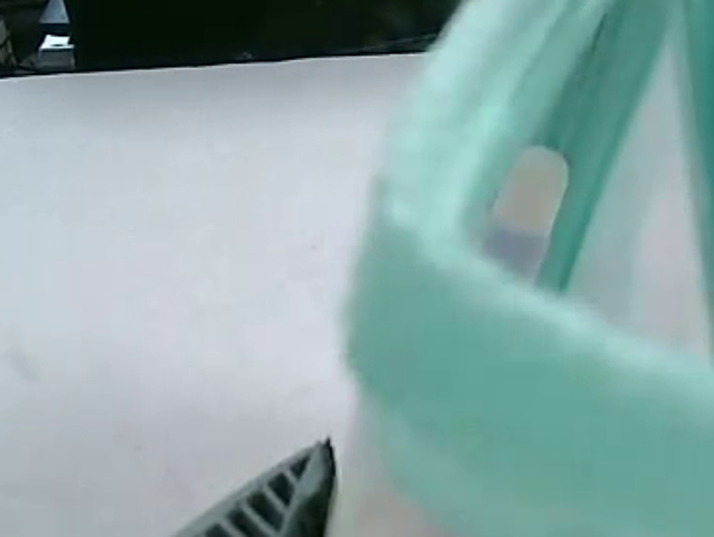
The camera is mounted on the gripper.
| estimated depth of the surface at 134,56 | 0.66 m. |
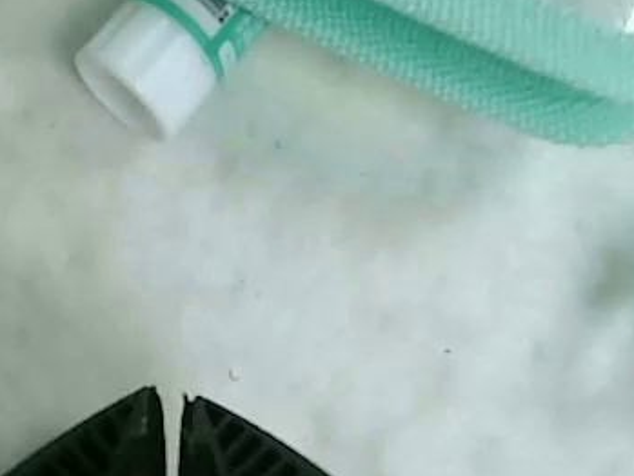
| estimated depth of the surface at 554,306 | 0.16 m. |
